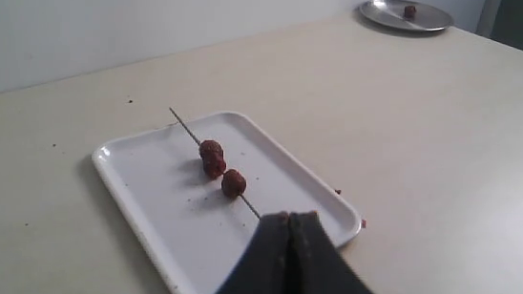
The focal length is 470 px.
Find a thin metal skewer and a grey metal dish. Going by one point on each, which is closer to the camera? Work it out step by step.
Thin metal skewer: at (174, 113), depth ≈ 62.0 cm
Grey metal dish: at (386, 12), depth ≈ 104.6 cm
Depths: 62.0 < 104.6
Closer to the camera: thin metal skewer
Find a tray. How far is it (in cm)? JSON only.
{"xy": [195, 232], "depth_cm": 44.0}
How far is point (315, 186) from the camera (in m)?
0.506
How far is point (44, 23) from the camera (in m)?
0.628
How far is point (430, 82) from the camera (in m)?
0.760
